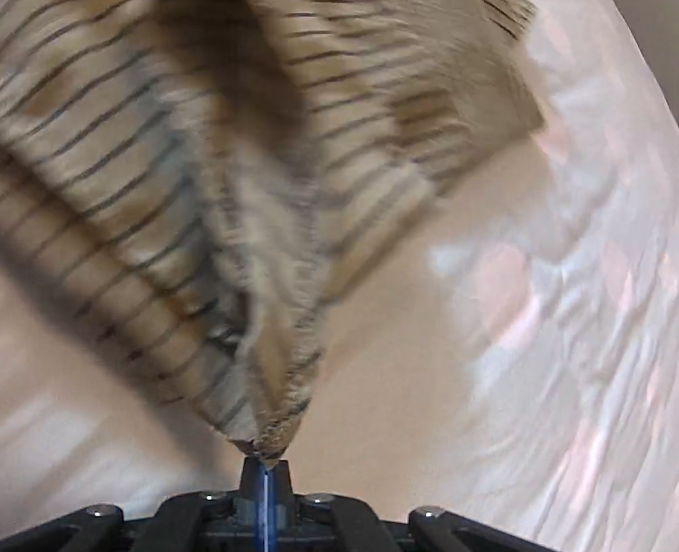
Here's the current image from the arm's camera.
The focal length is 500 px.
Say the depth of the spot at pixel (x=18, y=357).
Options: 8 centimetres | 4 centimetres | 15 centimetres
15 centimetres
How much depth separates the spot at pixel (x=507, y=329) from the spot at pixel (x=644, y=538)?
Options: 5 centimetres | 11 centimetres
11 centimetres
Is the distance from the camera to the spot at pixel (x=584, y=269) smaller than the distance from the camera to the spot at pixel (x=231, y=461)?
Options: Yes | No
No
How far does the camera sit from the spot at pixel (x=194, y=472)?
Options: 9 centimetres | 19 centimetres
19 centimetres
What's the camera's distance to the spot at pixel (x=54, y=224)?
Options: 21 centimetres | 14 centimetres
14 centimetres
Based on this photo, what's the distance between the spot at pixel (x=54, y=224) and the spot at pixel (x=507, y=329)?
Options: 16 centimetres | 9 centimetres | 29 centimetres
29 centimetres
